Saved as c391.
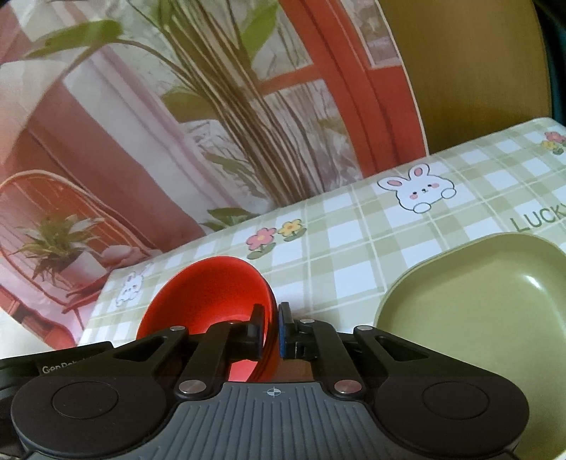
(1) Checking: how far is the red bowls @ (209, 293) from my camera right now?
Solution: roughly 19.4 centimetres
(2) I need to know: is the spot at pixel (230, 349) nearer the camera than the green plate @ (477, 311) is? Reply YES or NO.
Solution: YES
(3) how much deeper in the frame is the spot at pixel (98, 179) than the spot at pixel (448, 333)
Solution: roughly 21.5 centimetres
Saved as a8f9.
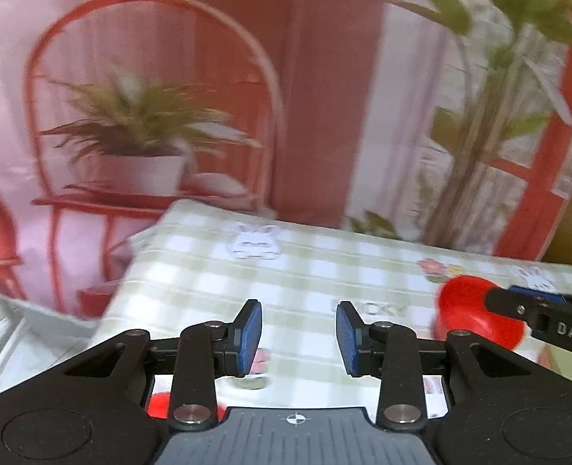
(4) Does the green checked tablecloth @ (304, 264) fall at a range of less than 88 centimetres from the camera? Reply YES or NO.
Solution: YES
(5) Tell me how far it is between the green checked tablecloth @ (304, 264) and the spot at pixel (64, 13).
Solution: roughly 49.7 centimetres
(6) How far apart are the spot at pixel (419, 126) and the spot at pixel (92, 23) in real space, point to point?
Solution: roughly 47.9 centimetres
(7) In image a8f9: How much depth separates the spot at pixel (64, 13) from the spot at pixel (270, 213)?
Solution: roughly 25.3 centimetres
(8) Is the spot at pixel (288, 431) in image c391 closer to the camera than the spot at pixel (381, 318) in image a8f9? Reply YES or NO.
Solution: YES
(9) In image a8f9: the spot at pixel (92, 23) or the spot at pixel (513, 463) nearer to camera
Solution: the spot at pixel (513, 463)
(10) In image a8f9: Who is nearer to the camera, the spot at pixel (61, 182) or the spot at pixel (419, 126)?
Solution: the spot at pixel (419, 126)
